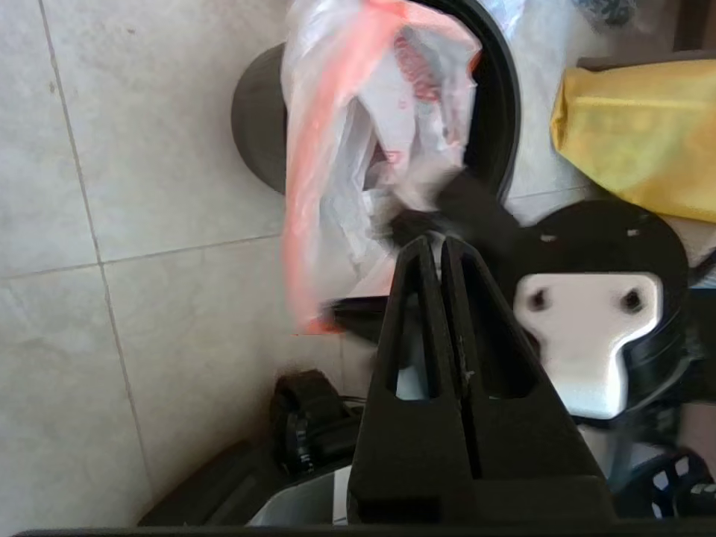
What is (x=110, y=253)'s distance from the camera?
599 mm

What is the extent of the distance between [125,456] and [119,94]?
46.2 centimetres

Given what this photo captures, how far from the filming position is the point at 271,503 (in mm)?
495

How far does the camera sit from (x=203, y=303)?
0.665 m

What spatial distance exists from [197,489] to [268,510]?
186 millimetres

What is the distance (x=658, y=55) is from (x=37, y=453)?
40.84 inches

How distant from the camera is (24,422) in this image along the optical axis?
0.604 metres

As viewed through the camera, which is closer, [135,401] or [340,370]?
[135,401]

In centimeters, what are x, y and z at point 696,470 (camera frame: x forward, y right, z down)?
(57.9, 43.0, 25.6)

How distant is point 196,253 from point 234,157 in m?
0.134

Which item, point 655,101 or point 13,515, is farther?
point 655,101

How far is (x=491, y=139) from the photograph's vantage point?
1.620 ft

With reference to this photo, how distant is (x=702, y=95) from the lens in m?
0.683

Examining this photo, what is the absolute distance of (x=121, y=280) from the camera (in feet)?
2.009

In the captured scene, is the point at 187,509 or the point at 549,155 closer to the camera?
the point at 187,509

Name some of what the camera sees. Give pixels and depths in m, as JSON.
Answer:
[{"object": "bin", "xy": [498, 110], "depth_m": 0.481}, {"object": "yellow tote", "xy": [676, 134], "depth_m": 0.742}]

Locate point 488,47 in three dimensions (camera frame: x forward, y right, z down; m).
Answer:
(0.452, 0.124, -0.209)

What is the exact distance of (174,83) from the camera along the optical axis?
1.930 feet
